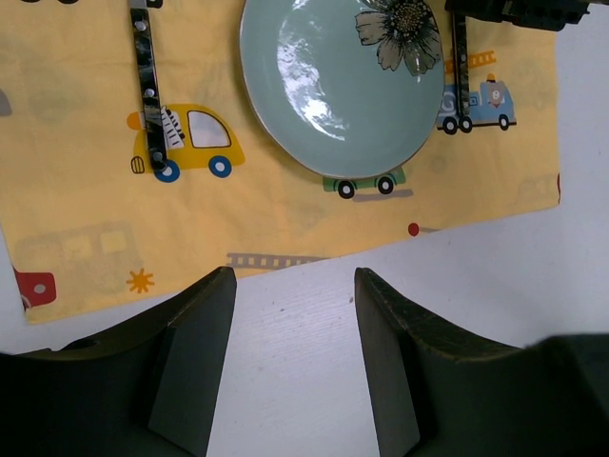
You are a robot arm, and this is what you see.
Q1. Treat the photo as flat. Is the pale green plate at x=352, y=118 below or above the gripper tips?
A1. above

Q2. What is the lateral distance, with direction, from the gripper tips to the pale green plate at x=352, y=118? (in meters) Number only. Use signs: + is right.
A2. 0.048

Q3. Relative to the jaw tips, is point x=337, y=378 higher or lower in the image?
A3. lower

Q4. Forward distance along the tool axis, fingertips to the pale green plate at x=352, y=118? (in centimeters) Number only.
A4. 21.2

